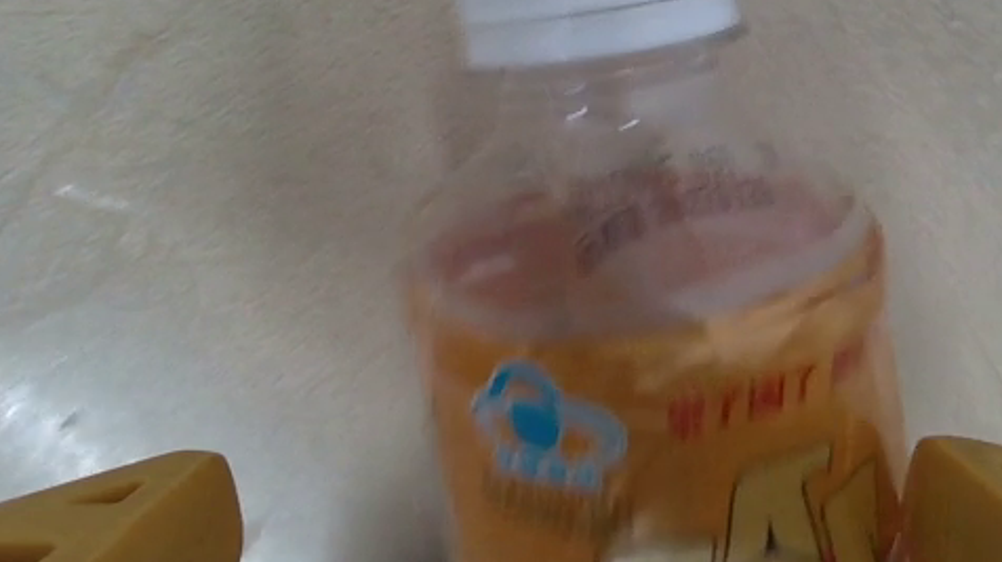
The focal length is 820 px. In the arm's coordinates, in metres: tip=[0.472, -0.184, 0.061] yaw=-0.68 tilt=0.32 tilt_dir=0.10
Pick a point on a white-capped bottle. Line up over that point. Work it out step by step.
White-capped bottle: at (649, 379)
Going straight down, the gripper lands at: (562, 481)
Gap right in the image ≈ 0.004 m
Gap up in the image ≈ 0.020 m
Image right, in the arm's axes = (cos(yaw), sin(yaw)) = (cos(-0.68), sin(-0.68)) = (0.778, -0.629)
Image up, in the arm's axes = (-sin(yaw), cos(yaw)) = (0.629, 0.778)
Move = gap right × image right + gap up × image up = 0.004 × (0.778, -0.629) + 0.020 × (0.629, 0.778) = (0.016, 0.013) m
New position = tip + move = (0.472, -0.184) + (0.016, 0.013) = (0.488, -0.171) m
Distance to move = √(0.016² + 0.013²) = 0.021 m
Already lined up (within 0.02 m)? 0.021 ≥ 0.02, so no
